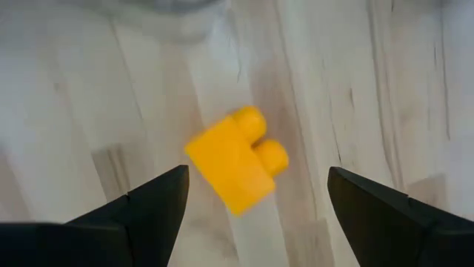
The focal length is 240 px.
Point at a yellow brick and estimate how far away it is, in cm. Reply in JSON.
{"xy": [235, 165], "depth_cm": 16.7}
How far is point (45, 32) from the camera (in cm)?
16.4
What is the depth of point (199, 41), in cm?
18.2
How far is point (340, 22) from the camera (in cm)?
19.9
